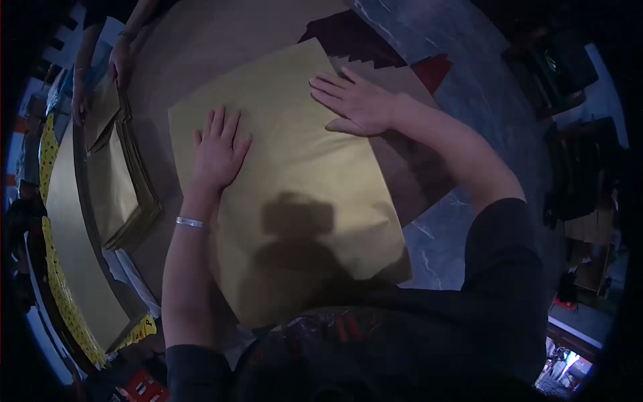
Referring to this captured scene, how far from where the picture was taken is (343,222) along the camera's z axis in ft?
1.11

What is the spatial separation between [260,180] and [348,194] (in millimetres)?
149

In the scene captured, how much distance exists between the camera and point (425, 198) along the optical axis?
0.34 m

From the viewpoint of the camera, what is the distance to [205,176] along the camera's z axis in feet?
0.93

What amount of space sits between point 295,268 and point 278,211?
106mm

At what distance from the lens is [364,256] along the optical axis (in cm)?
34.4

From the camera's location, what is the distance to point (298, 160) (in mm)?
331

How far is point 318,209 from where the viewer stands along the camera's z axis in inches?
13.23

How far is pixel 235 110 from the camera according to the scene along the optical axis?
321mm

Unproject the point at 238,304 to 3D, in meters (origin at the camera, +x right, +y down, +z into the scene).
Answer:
(-0.159, 0.199, 0.340)

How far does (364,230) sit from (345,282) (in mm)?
105

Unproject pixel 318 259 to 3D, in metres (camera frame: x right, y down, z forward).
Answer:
(-0.004, 0.100, 0.349)

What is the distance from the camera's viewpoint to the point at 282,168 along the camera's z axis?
33.3cm

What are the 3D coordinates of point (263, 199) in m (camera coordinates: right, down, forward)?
(-0.097, -0.004, 0.335)

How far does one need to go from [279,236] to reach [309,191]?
0.09 meters

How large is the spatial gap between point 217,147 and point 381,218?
11.69 inches

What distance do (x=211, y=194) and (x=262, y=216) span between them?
0.09 meters

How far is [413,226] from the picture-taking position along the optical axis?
2.856 ft
